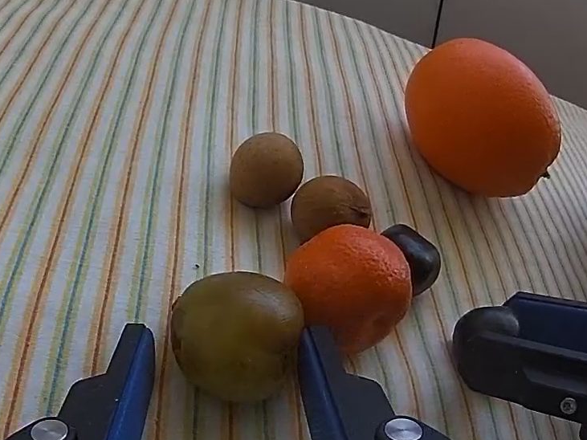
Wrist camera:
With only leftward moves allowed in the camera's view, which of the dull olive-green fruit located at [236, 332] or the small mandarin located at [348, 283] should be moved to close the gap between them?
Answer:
the small mandarin
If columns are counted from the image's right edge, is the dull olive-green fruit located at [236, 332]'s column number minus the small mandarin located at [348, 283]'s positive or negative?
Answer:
positive
